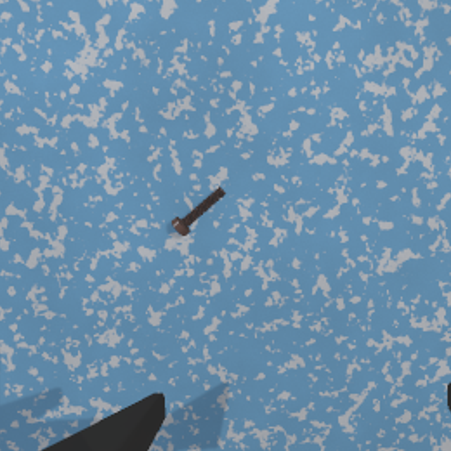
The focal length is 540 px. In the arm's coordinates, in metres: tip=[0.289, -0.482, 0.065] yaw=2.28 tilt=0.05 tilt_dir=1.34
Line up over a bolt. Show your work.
Bolt: at (196, 212)
Spot straight below the gripper: (293, 283)
Offset right in the picture ≈ -0.043 m
Offset up in the picture ≈ 0.037 m
Picture right, in the arm's axes = (cos(yaw), sin(yaw)) = (cos(2.28), sin(2.28)) = (-0.651, 0.759)
Picture up, in the arm's axes = (-sin(yaw), cos(yaw)) = (-0.759, -0.651)
Move = offset right × picture right + offset up × picture up = -0.043 × (-0.651, 0.759) + 0.037 × (-0.759, -0.651) = (0.000, -0.057) m
Goal = tip + move = (0.289, -0.482) + (0.000, -0.057) = (0.289, -0.539) m
Length of the move = √(0.000² + (-0.057)²) = 0.057 m
Lined up before moving (within 0.02 m)? 0.057 ≥ 0.02, so no
